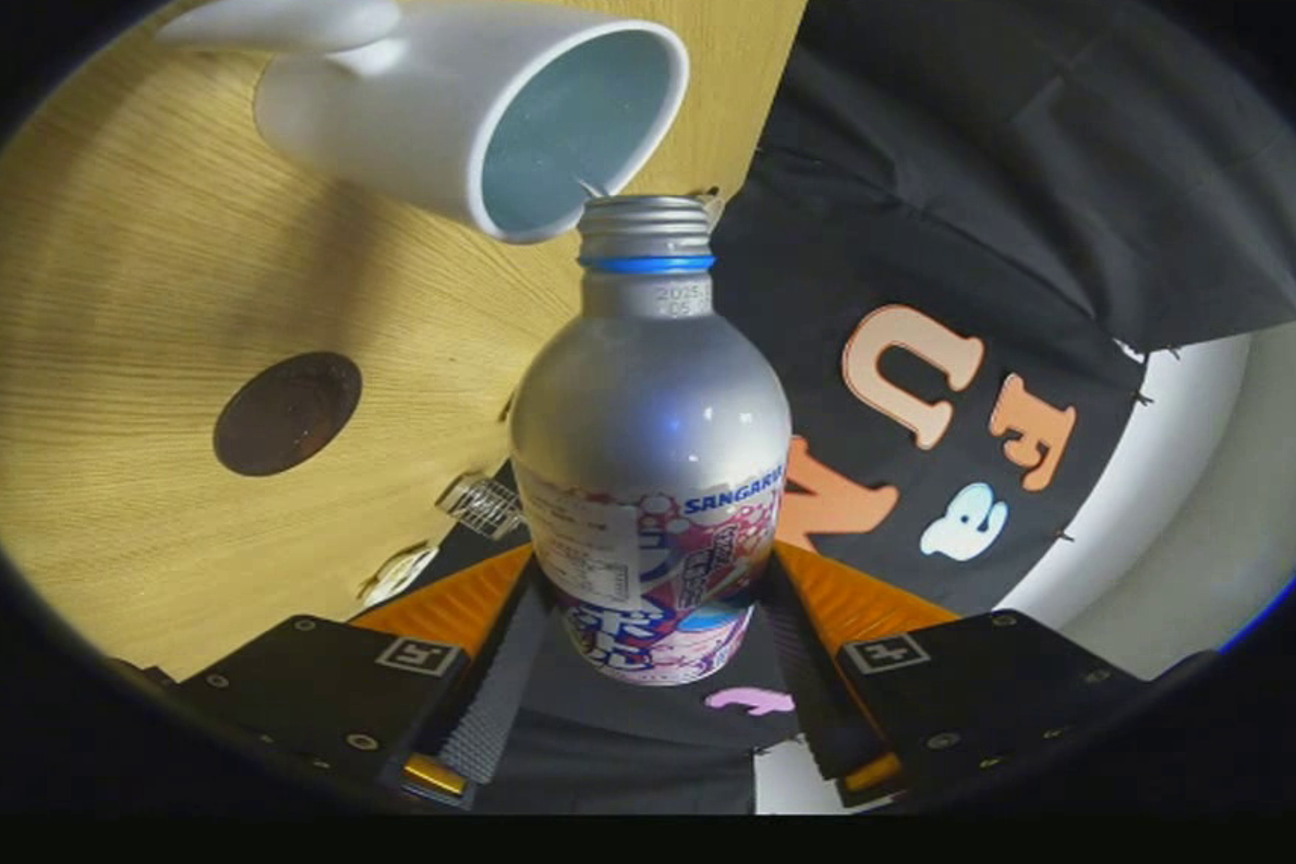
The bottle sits 3.7 inches from the camera.
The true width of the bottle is 2.4 inches.
